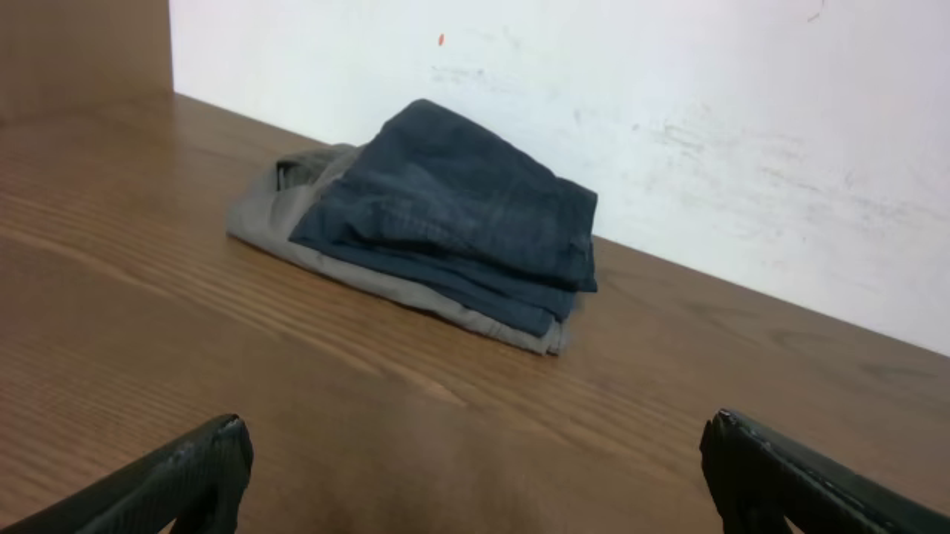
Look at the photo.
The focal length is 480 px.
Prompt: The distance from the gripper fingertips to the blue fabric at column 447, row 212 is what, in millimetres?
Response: 309 millimetres

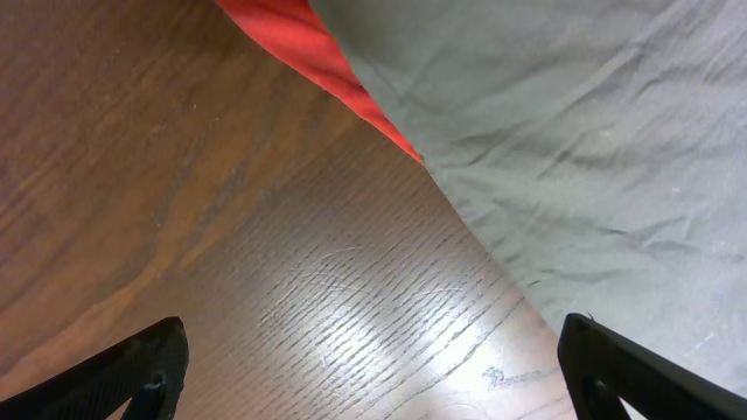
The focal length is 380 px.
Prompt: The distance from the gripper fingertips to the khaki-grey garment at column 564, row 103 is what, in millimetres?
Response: 166 millimetres

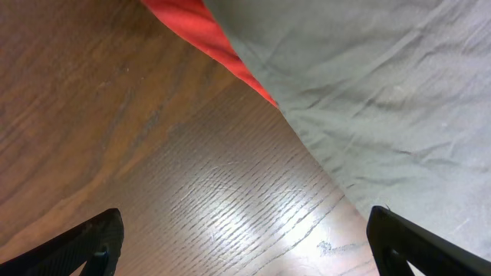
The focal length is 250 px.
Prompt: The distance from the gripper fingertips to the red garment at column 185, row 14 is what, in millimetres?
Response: 158 millimetres

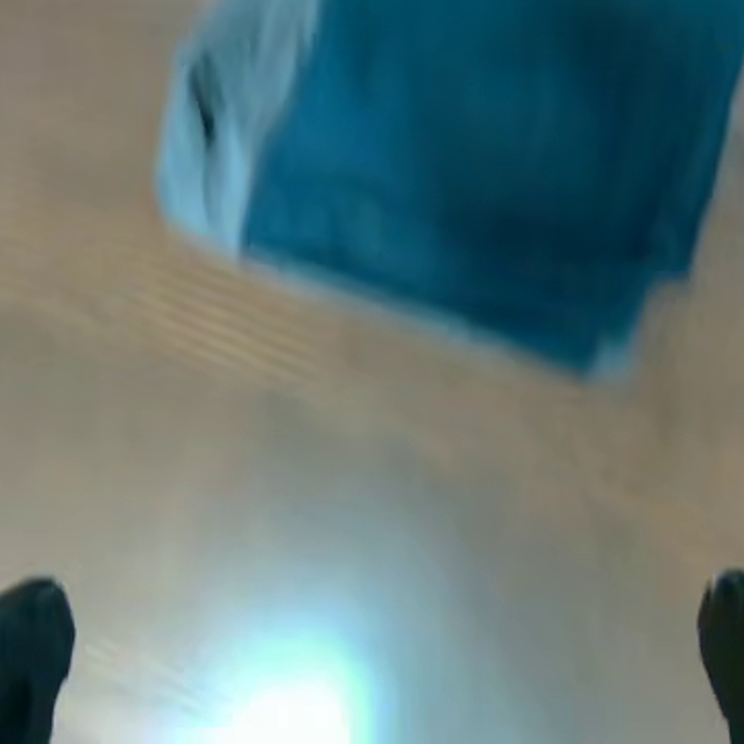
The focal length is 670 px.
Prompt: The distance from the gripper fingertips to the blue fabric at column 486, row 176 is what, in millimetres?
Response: 308 millimetres

